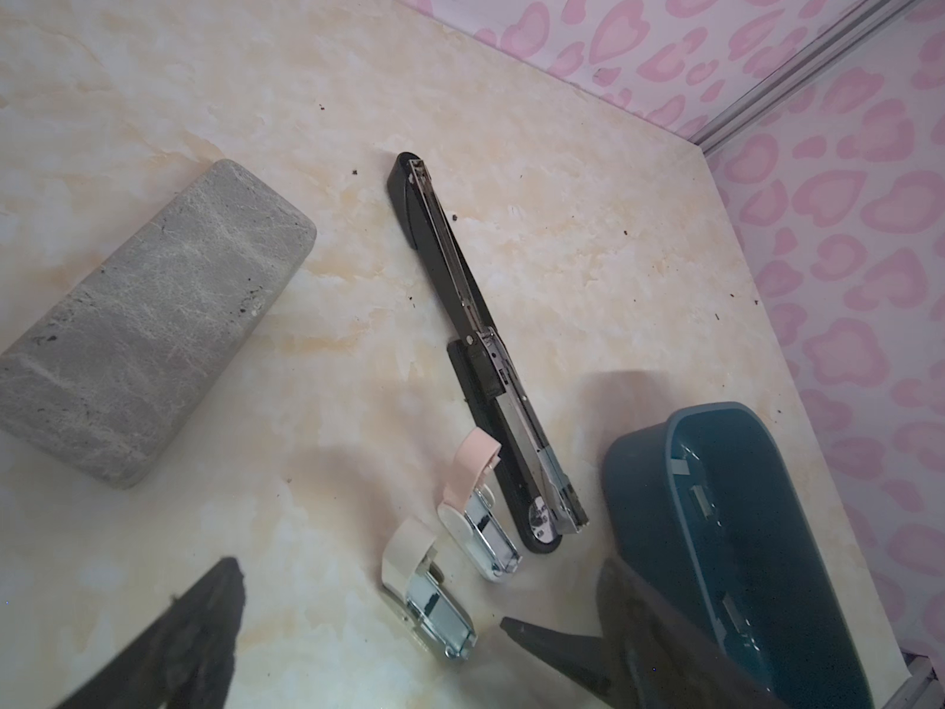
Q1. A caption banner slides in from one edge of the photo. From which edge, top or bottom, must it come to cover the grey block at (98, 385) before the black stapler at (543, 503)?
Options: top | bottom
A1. top

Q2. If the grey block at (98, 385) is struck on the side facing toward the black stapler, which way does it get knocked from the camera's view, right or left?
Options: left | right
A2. left

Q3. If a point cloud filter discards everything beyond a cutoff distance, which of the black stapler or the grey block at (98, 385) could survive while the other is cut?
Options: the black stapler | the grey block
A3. the grey block

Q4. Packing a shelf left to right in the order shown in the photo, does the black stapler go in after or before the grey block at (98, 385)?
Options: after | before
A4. after

